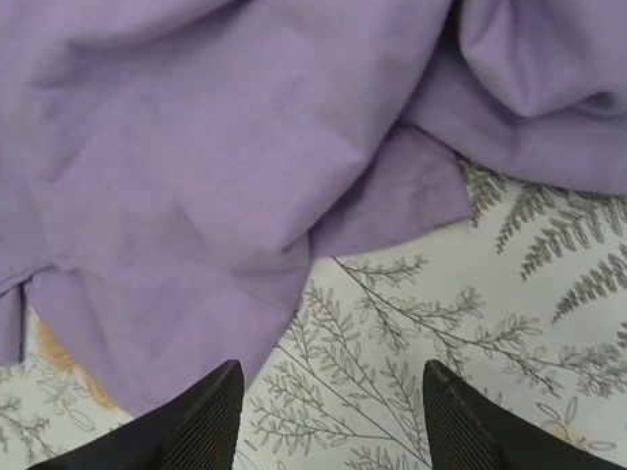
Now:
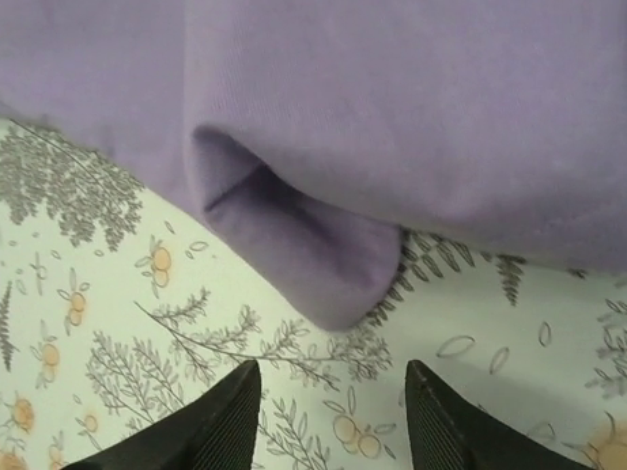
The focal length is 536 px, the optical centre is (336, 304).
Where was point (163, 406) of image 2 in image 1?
[330, 358]
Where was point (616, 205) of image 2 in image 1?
out of view
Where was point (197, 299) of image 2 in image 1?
[409, 265]
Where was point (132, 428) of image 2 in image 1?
[282, 371]
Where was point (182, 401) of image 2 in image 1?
[358, 360]
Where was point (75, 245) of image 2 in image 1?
hidden
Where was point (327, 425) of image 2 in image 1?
hidden
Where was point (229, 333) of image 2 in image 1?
[439, 309]
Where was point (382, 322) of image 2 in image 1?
out of view
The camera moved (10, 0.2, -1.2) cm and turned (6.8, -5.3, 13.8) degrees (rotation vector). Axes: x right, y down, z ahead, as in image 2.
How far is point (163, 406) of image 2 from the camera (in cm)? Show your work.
Same point in image 1: (330, 358)
Lens distortion: small
Corrected for the turn = (330, 358) rotated by (-6.8, 5.3, -13.8) degrees = (401, 417)
Disparity in x = 401 - 163 = 238 px
Pixels from centre = 401 - 336 = 65 px
Depth = (focal length * move right - pixels from centre * move ahead) / disparity = (536 * 10 - 65 * (-1.2)) / 238 = (5360 - (-78)) / 238 = 5438 / 238 = 22.8 cm
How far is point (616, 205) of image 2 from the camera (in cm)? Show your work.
Same point in image 1: out of view, so can't triangulate
Depth: about 11.1 cm
